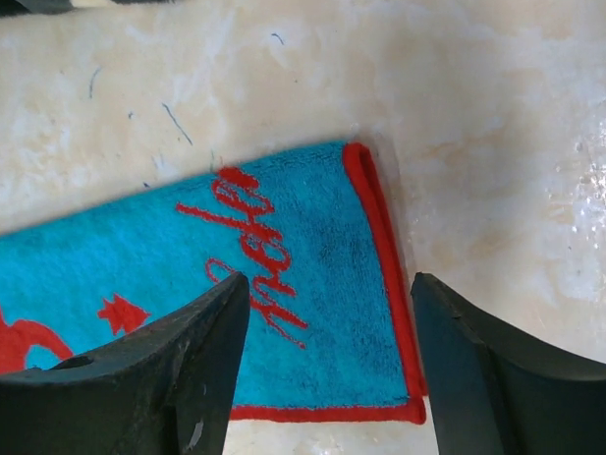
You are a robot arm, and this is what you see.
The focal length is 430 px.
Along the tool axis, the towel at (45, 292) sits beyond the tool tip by 0.05 m.
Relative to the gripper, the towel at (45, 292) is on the left.
